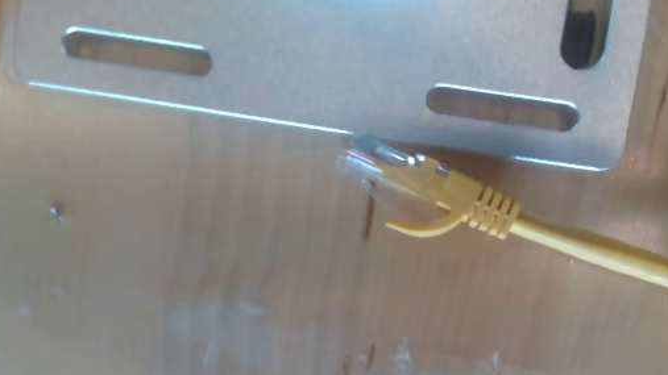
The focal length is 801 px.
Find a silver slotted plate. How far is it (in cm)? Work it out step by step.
Position in the image: (341, 65)
Edges: (6, 64), (638, 64)
Apparent span = 638 - 6 = 632 px
Physical span ≈ 12.9 cm
Depth = focal length · physical span / apparent span = 801 · 12.9 / 632 = 16.3 cm
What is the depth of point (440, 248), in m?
0.171
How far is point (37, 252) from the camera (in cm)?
17.5
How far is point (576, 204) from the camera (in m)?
0.170
